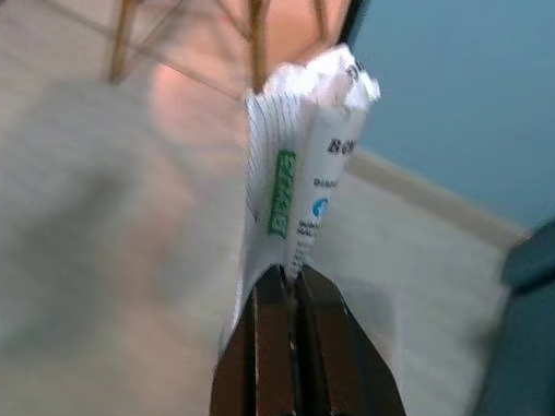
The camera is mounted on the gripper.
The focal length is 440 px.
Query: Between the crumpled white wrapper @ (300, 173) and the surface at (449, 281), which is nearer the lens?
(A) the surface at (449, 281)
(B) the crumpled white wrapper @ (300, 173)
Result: B
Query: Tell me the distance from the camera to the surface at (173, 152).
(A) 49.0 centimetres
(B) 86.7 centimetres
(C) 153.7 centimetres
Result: B
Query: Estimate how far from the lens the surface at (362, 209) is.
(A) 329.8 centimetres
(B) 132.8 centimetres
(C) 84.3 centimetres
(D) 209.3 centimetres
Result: C
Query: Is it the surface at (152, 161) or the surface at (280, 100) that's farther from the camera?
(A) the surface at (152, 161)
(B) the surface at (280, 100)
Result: A
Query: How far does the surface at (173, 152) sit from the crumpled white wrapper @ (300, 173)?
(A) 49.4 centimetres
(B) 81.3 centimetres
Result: B
